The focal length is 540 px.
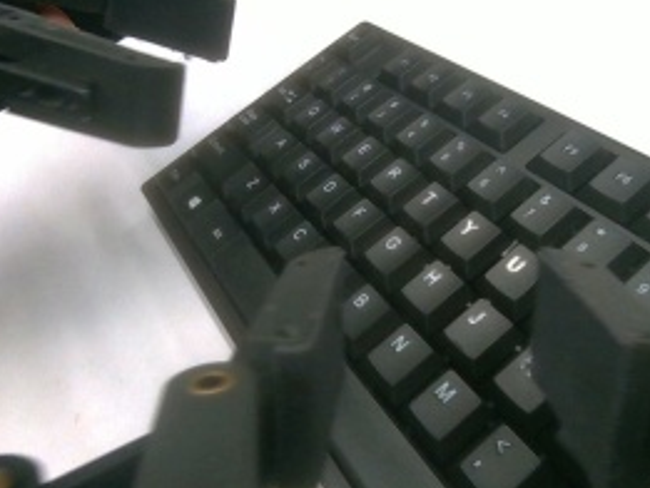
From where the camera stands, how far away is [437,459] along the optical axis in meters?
0.122

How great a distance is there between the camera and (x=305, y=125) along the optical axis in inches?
8.48

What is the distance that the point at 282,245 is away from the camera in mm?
181

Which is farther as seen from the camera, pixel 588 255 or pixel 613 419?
pixel 588 255

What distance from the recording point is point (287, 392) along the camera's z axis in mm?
71

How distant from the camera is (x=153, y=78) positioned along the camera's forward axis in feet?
0.436

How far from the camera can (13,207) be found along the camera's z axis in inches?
11.79

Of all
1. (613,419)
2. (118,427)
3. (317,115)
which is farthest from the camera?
(317,115)

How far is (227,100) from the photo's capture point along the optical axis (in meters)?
0.290

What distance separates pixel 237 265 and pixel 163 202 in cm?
6.1

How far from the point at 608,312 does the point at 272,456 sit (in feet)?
0.164

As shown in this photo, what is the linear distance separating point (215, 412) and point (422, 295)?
0.092 meters

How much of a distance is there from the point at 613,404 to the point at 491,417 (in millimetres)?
59

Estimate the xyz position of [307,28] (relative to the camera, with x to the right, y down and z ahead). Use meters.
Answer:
(-0.009, -0.121, 0.309)

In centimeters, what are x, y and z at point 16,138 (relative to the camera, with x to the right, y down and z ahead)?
(-18.4, -6.3, 34.9)

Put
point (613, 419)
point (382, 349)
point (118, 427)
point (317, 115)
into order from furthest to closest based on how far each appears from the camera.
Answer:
1. point (317, 115)
2. point (118, 427)
3. point (382, 349)
4. point (613, 419)

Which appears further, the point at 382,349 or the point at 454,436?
the point at 382,349

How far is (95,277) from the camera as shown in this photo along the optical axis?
24.0 cm

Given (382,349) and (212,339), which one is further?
(212,339)

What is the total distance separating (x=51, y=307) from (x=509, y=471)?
20.0cm

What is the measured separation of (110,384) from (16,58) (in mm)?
113

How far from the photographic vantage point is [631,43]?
207mm

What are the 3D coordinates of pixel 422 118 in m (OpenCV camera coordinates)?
(0.035, -0.045, 0.190)
